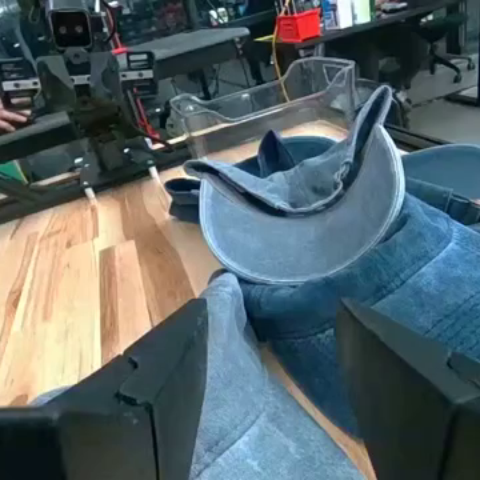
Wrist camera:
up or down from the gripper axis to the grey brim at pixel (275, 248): down
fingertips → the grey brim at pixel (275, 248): 23 cm
